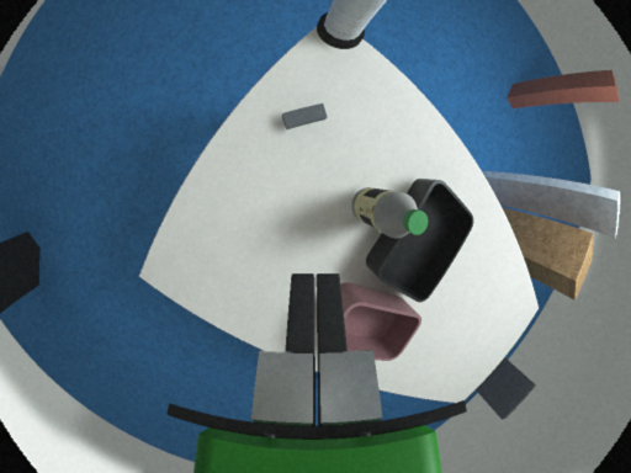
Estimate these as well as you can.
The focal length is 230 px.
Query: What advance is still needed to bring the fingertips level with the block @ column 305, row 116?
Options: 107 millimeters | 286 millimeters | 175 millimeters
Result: 286 millimeters
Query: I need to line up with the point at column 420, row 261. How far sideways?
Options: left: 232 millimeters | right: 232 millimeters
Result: right: 232 millimeters
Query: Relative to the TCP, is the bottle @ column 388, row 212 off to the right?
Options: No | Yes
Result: Yes
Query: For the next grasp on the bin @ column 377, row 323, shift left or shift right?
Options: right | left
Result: right
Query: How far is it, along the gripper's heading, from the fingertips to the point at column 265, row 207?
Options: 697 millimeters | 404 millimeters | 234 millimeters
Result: 234 millimeters
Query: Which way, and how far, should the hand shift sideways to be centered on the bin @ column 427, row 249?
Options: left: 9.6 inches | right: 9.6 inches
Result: right: 9.6 inches
